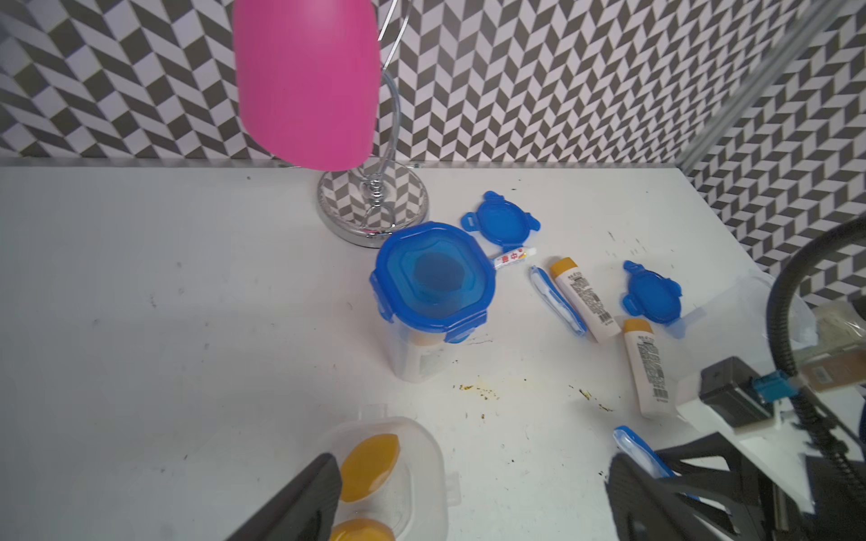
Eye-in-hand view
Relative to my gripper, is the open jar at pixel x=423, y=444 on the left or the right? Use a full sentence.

Aligning the TCP with the open jar at pixel x=423, y=444 requires a shift to the left.

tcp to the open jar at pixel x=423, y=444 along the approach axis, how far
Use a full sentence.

In the gripper's forward direction, the gap from the tips to the open jar at pixel x=423, y=444 measures 0.136 meters.

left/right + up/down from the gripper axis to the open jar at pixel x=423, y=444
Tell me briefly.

You'd move 0.036 meters to the left and 0.168 meters down.

